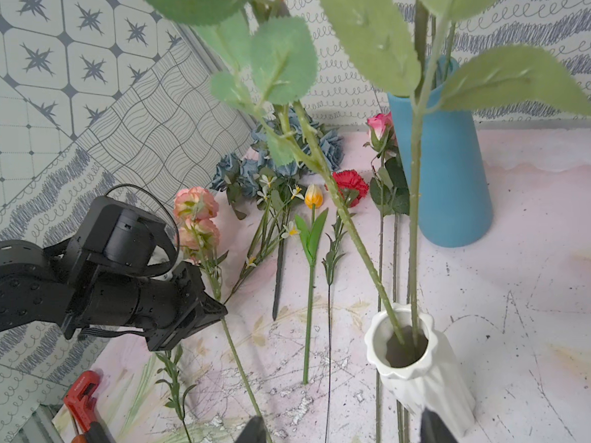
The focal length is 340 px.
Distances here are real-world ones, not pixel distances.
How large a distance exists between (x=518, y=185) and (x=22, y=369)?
88.2 centimetres

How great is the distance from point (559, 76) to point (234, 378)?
1.656ft

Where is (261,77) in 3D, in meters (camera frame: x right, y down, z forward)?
(-0.014, -0.058, 0.156)

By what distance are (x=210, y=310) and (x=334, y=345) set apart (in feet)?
0.578

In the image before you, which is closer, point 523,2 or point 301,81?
point 301,81

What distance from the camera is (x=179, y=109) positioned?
826mm

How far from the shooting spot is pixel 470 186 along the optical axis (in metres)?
0.370

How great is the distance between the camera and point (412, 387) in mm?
222

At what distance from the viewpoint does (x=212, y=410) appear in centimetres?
48.9

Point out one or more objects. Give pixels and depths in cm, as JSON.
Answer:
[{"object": "yellow tulip", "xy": [313, 196], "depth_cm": 61.3}]

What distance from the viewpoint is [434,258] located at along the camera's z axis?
447 mm

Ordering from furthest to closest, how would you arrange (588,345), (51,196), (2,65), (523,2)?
1. (51,196)
2. (2,65)
3. (523,2)
4. (588,345)

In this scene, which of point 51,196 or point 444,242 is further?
point 51,196

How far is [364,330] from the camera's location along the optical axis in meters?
0.437

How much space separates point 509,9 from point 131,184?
73.2cm

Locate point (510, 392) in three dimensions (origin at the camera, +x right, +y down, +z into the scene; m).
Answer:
(0.219, 0.162, 0.314)

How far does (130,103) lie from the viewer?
0.752 m

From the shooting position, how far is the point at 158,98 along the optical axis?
0.790m
